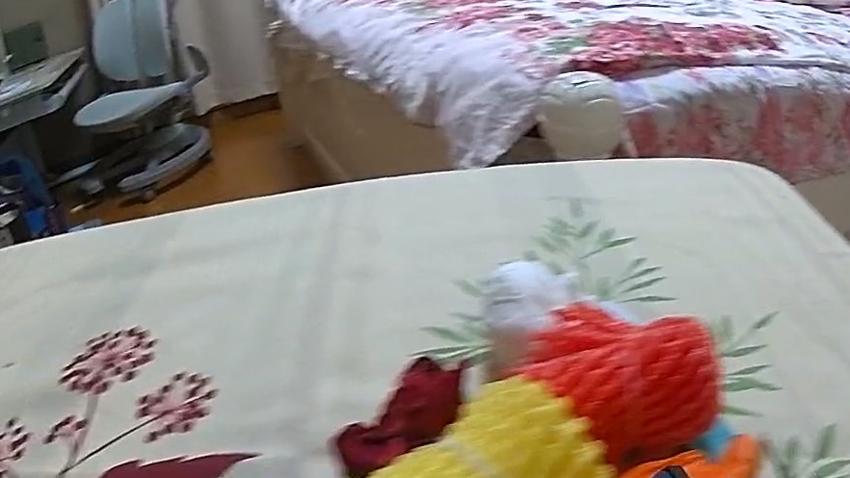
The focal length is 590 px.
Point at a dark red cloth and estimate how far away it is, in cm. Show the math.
Pixel: (420, 411)
Edges: (347, 474), (461, 366)
Size in pixels = √((461 − 347)² + (474 − 366)²) = 157 px
Real size ≈ 5.7 cm
Distance = focal length × real size / size in pixels = 590 × 5.7 / 157 = 21.4 cm
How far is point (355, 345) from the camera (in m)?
0.274
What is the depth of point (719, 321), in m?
0.265
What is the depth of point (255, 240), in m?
0.365
